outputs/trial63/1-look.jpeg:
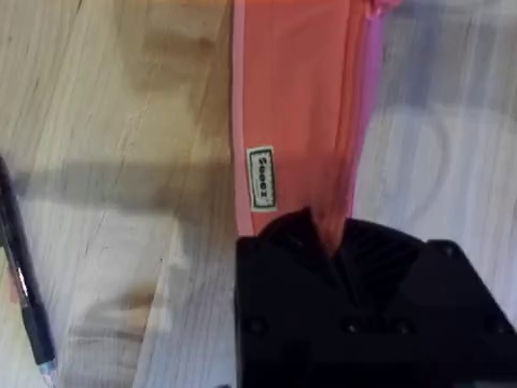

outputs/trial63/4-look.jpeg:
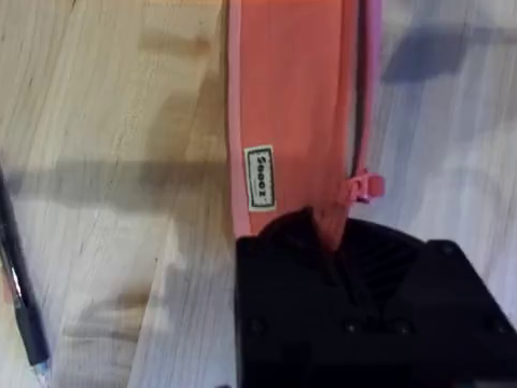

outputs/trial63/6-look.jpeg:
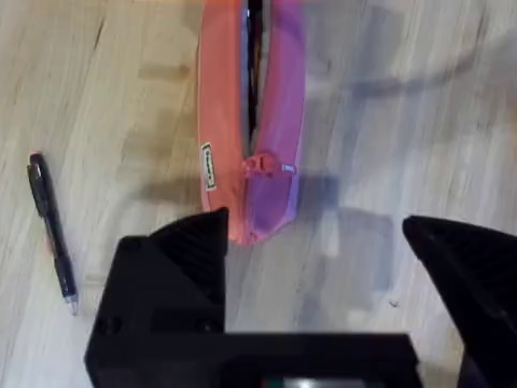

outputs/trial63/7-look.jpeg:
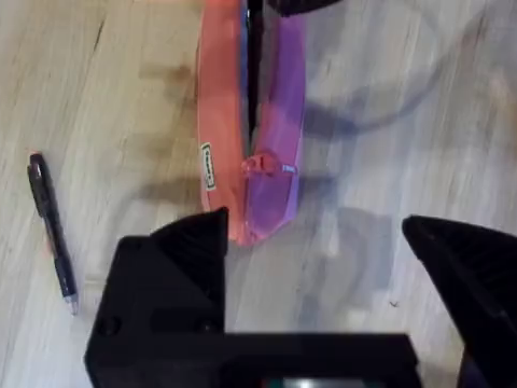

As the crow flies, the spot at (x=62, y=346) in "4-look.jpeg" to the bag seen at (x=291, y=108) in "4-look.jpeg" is 7.6 inches.
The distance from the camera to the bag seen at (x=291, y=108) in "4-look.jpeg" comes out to 7.7 inches.
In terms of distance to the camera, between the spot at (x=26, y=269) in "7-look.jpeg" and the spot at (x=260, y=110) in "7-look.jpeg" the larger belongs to the spot at (x=26, y=269) in "7-look.jpeg".
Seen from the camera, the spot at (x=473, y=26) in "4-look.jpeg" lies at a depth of 12.6 inches.
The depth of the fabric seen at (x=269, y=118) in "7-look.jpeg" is 10.5 inches.
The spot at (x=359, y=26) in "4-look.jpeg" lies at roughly 6.9 inches from the camera.
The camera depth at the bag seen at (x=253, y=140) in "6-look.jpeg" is 10.4 inches.
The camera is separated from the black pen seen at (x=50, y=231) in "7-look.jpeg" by 12.9 inches.
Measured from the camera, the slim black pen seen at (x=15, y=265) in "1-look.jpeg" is 8.7 inches away.
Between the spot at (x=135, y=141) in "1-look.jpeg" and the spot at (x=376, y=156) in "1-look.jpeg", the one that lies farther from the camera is the spot at (x=376, y=156) in "1-look.jpeg".
